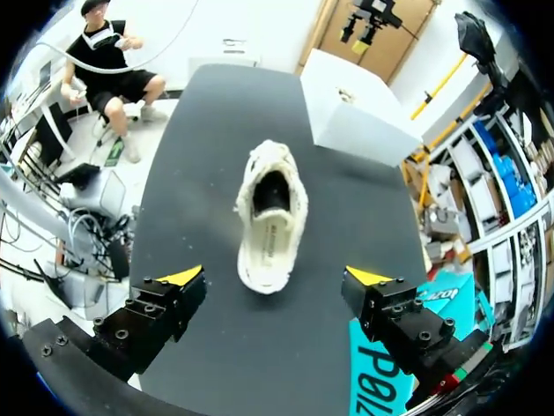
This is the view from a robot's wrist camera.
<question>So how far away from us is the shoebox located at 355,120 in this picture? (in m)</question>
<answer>0.353 m, roughly.</answer>
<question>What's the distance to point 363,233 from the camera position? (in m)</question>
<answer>0.367 m from the camera.</answer>
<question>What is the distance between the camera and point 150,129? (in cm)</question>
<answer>Estimated at 115.9 cm.</answer>
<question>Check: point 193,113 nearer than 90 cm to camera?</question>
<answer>yes</answer>
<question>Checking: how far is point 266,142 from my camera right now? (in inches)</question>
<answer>Depth: 13.0 in.</answer>
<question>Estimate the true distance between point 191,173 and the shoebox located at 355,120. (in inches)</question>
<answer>About 14.1 in, straight-line.</answer>
